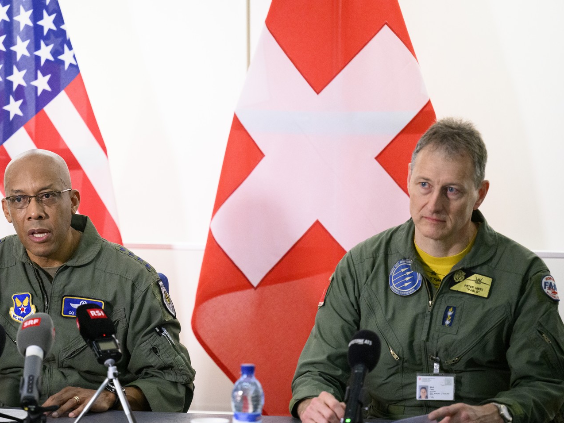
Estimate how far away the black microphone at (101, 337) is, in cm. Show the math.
Edges: (85, 303), (103, 364)
Real size across the line of sight ≈ 13.1 cm
Size in the image = sqrt((103 - 85)^2 + (364 - 303)^2) = 64 px
Focal length ≈ 1560 px
Distance = focal length * real size / size in the image = 1560 * 13.1 / 64 = 319.3 cm
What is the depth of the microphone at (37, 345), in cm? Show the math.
Edges: (37, 313), (36, 405)
Real size across the line of sight ≈ 18.6 cm
Size in the image = sqrt((37 - 36)^2 + (405 - 313)^2) = 92 px
Distance = focal length * real size / size in the image = 1560 * 18.6 / 92 = 315.4 cm
